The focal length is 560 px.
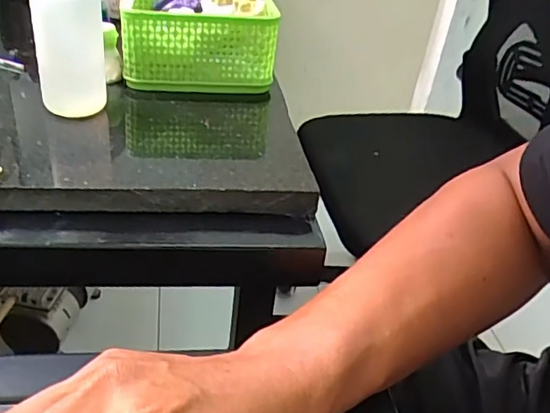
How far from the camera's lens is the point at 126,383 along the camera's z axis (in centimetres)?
21.8

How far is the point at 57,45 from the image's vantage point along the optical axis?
0.39 m

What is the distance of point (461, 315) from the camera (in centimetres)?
33.9

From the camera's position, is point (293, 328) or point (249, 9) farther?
point (249, 9)

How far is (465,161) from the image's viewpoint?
1499 mm

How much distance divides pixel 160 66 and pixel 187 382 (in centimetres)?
30.8

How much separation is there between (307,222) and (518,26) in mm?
1138

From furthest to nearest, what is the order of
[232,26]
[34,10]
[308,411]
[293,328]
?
[232,26]
[34,10]
[293,328]
[308,411]

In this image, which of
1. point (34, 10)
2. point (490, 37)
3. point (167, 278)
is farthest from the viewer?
point (490, 37)

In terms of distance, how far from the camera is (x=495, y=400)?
1.570 ft

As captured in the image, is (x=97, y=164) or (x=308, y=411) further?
(x=97, y=164)

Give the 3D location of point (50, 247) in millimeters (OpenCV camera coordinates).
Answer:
(-132, 24, 320)

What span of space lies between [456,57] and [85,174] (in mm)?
2229

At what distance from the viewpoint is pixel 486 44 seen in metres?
1.36

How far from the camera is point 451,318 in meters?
0.33

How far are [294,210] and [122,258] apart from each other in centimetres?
11.6

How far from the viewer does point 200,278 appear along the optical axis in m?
0.35

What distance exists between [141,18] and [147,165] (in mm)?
142

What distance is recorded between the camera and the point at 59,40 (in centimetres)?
38.4

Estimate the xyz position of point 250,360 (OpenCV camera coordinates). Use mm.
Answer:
(-12, 75, 271)

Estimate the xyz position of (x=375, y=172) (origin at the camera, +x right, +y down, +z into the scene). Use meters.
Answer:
(0.238, -0.079, 1.353)

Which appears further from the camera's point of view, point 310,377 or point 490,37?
point 490,37

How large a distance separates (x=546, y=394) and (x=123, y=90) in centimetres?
43.6
